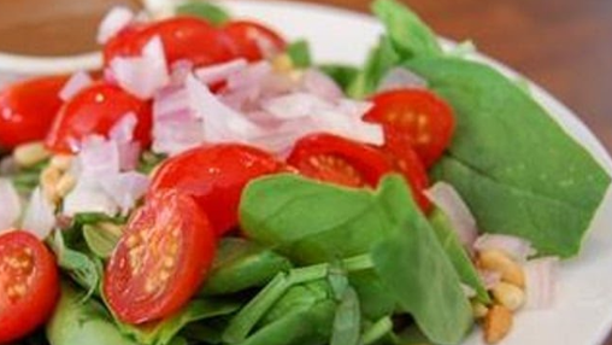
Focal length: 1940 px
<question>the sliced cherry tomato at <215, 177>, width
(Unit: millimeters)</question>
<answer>18</answer>
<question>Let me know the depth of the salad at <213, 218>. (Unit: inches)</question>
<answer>15.5</answer>
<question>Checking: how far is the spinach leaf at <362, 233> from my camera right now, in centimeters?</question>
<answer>37.7</answer>
